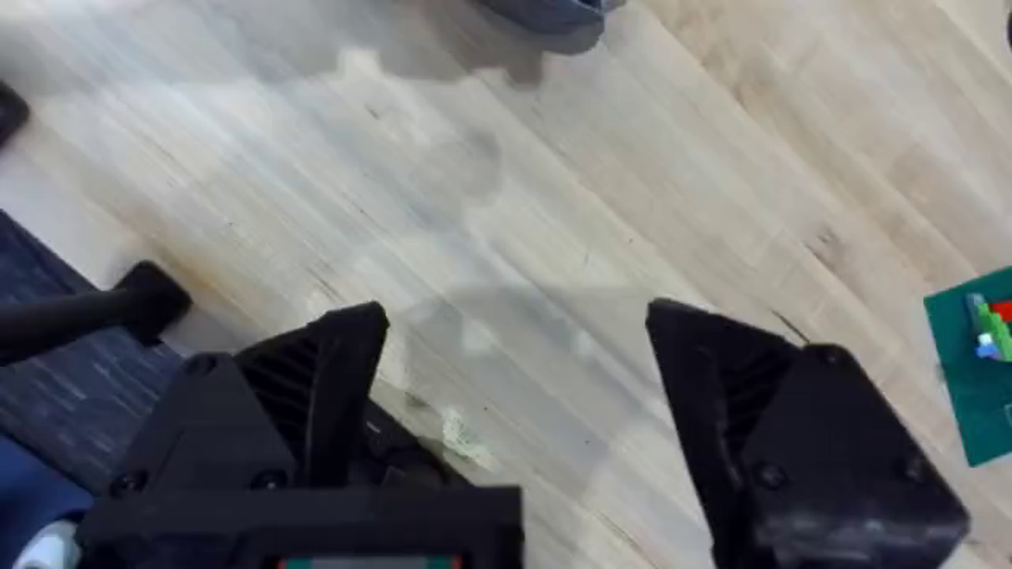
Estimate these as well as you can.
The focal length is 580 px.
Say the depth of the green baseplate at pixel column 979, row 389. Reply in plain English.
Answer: Roughly 51.0 centimeters.
